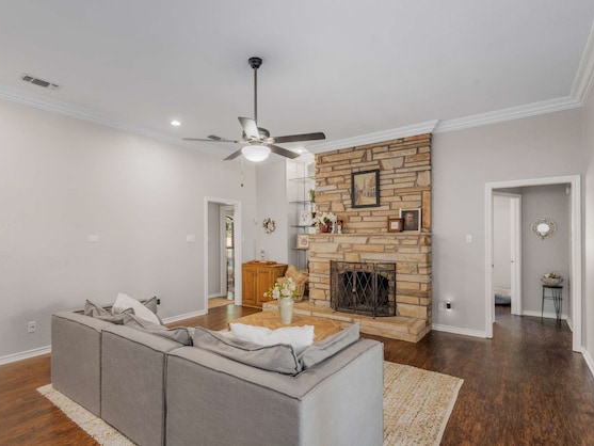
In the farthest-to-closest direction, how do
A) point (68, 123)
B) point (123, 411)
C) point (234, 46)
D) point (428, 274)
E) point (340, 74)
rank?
1. point (428, 274)
2. point (68, 123)
3. point (340, 74)
4. point (234, 46)
5. point (123, 411)

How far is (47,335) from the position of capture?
392cm

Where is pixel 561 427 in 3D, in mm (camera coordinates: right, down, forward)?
(1898, 1471, 2595)

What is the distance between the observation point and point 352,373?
187cm

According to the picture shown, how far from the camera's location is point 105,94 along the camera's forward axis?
149 inches

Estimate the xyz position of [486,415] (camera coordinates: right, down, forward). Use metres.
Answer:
(1.45, 1.47, 2.73)

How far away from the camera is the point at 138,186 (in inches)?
194

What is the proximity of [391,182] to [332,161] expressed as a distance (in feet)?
3.64

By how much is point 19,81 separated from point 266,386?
155 inches

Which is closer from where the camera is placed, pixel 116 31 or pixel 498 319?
pixel 116 31

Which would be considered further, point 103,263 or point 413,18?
point 103,263

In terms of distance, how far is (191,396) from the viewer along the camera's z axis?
6.06 ft

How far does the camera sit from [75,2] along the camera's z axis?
7.54 feet

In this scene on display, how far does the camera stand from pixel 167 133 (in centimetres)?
523

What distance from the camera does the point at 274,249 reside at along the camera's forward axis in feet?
23.0

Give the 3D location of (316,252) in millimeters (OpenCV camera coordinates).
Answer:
(312, 492, 5843)

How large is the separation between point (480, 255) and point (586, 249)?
3.61ft

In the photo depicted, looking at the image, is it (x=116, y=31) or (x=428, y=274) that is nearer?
(x=116, y=31)

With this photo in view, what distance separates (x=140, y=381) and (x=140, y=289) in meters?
3.08

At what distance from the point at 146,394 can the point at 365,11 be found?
116 inches

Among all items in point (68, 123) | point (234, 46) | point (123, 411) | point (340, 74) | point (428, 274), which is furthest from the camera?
point (428, 274)

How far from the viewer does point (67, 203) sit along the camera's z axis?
410 cm

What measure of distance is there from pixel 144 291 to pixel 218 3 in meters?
4.01
